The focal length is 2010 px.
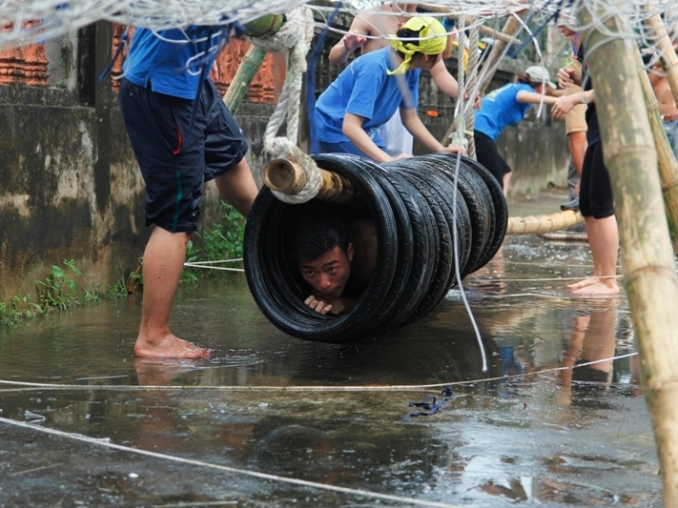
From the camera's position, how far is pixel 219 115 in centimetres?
871

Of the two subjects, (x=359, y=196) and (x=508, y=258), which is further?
(x=508, y=258)

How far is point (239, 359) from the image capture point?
8.33m

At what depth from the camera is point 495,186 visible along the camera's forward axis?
415 inches

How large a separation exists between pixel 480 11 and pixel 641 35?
5.13ft

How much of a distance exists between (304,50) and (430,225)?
895 millimetres

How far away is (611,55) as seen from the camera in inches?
182

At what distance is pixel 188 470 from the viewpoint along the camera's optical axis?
5403 mm

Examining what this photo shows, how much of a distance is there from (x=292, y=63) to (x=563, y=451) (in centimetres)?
265

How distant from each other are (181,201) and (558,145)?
77.3 feet

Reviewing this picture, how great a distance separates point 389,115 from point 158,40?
145 inches

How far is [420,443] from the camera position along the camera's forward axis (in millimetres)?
5959

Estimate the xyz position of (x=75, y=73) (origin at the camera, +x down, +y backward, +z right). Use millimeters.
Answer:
(-1011, -11286, -1477)

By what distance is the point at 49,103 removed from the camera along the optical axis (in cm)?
1075

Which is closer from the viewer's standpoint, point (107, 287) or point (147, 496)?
point (147, 496)

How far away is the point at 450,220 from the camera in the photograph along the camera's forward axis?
879 cm

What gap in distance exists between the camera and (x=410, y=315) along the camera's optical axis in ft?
29.4

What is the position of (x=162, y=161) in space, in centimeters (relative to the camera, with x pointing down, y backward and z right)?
(-37, -802, -70)

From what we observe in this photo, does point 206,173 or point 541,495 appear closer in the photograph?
point 541,495

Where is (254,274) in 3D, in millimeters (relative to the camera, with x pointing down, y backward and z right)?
(90, -8591, -362)

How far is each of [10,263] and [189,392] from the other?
10.1 feet

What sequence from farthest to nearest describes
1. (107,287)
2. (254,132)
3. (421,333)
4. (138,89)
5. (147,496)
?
(254,132), (107,287), (421,333), (138,89), (147,496)

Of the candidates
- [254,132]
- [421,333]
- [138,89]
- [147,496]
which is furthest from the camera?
[254,132]
